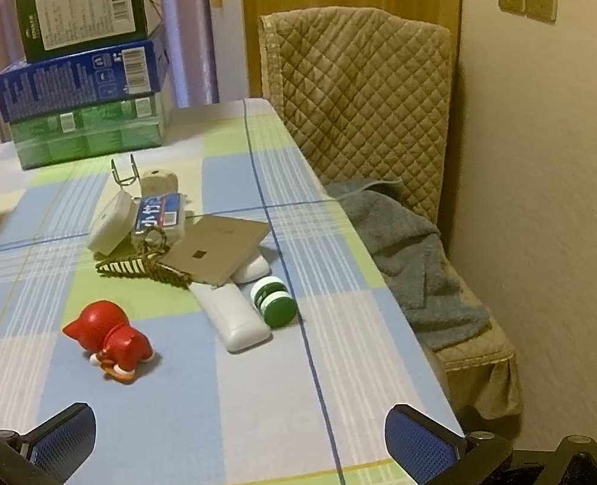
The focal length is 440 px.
### Roughly how much farther back than point (162, 244) is point (502, 177)? Reply in plain English.
The depth of point (502, 177) exceeds that of point (162, 244) by 471 mm.

### Give an estimate of the distance between point (315, 70) and point (299, 347). Reply in plain English.
Point (299, 347) lies at a distance from point (315, 70) of about 664 mm.

### How far away does point (315, 70) sit from the point where this was shot? Reply in plain English.
Seen from the camera, point (315, 70) lies at a depth of 859 mm.

### What's the depth of point (269, 241) in this frame? Reply in plain English.
The scene depth at point (269, 241) is 486 mm.

### Camera distance of point (299, 347)? Reply in plain English.
The z-distance from the camera to point (299, 347) is 356 mm.

### Tell me the distance between the camera and point (563, 131). Reply in plain English.
From the look of it, point (563, 131) is 706 mm from the camera.

### What's the depth to point (564, 341)? Reply in plain English.
From where the picture was taken, point (564, 341) is about 756 mm away.

